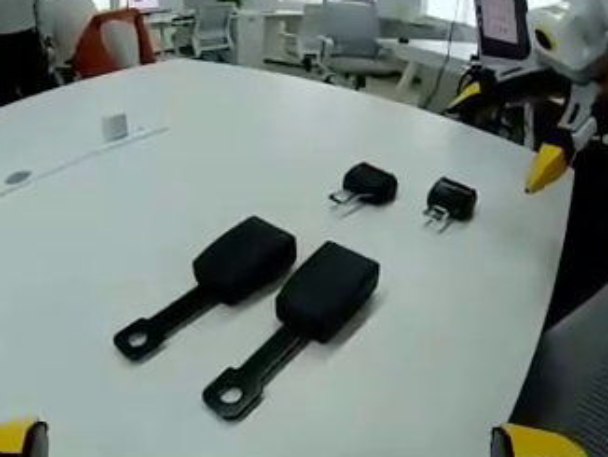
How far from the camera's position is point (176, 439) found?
18.7 cm

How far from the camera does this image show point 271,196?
1.369 ft

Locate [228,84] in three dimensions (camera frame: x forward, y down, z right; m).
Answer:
(0.835, -0.324, -0.164)

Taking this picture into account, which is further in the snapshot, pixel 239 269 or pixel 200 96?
pixel 200 96

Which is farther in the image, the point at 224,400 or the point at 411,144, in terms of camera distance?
the point at 411,144

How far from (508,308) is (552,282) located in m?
0.082

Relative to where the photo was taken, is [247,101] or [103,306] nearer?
[103,306]

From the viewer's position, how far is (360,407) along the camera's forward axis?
0.219 metres

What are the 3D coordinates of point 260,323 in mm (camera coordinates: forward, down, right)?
(270, 67, -30)

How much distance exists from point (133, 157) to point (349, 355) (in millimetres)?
391

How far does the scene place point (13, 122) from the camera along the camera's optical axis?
0.631m

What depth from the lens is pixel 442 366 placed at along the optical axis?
0.814 ft

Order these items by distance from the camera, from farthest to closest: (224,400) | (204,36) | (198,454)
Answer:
(204,36) > (224,400) > (198,454)

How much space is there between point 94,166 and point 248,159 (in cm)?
20.5

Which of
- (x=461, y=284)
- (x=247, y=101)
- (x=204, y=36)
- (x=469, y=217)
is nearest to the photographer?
(x=461, y=284)

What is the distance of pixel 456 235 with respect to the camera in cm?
38.7

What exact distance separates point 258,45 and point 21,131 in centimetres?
342.4

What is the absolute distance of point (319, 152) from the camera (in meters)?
0.531

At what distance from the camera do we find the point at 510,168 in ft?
1.843

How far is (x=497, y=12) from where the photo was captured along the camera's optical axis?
0.809 m

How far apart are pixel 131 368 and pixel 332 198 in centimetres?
26.6

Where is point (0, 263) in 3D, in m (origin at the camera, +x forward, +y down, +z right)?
(0.286, 0.031, -0.278)

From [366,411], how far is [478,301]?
0.149 metres
